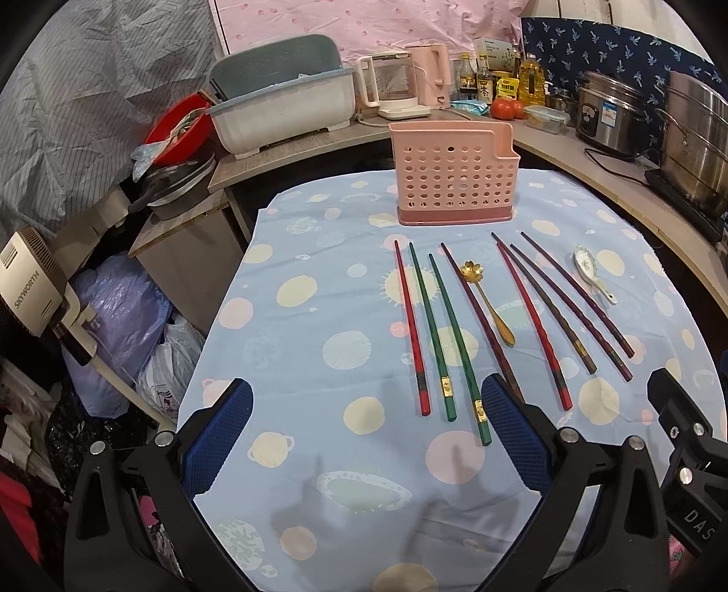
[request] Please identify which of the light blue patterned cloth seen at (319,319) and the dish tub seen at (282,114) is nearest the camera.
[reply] The light blue patterned cloth, by the look of it.
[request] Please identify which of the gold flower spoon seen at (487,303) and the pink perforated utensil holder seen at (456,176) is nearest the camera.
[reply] The gold flower spoon, by the look of it.
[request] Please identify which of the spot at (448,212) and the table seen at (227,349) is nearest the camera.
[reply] The table seen at (227,349), by the look of it.
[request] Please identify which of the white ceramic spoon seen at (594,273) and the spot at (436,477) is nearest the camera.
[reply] The spot at (436,477), by the look of it.
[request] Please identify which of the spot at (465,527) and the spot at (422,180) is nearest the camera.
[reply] The spot at (465,527), by the look of it.
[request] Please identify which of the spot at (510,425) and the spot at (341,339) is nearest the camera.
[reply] The spot at (510,425), by the look of it.
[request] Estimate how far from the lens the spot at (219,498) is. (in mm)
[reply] The spot at (219,498) sits about 173 millimetres away.
